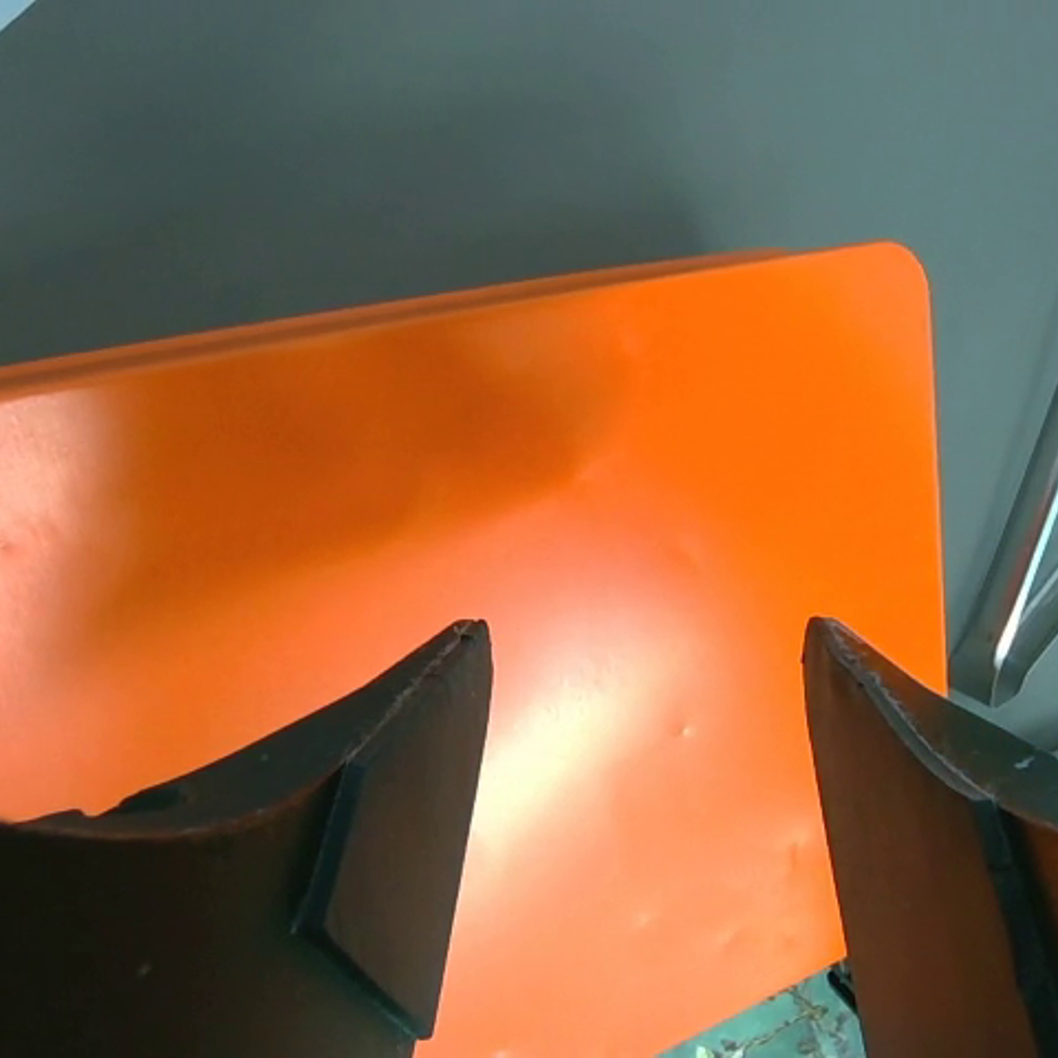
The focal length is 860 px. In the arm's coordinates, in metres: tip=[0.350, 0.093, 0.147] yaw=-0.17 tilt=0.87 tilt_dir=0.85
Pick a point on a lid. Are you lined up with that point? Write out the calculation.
Lid: at (651, 574)
Going straight down, the gripper lands at: (555, 599)
Gap right in the image: about 0.023 m
Gap up in the image: about 0.003 m
Image right, in the arm's axes = (cos(yaw), sin(yaw)) = (cos(-0.17), sin(-0.17)) = (0.986, -0.169)
Image up, in the arm's axes = (-sin(yaw), cos(yaw)) = (0.169, 0.986)
Move = gap right * image right + gap up * image up = 0.023 * (0.986, -0.169) + 0.003 * (0.169, 0.986) = (0.023, -0.001) m
New position = tip + move = (0.350, 0.093) + (0.023, -0.001) = (0.373, 0.092) m
Length of the move = sqrt(0.023^2 + (-0.001)^2) = 0.023 m
Lined up (within 0.02 m)? 0.023 >= 0.02, so no
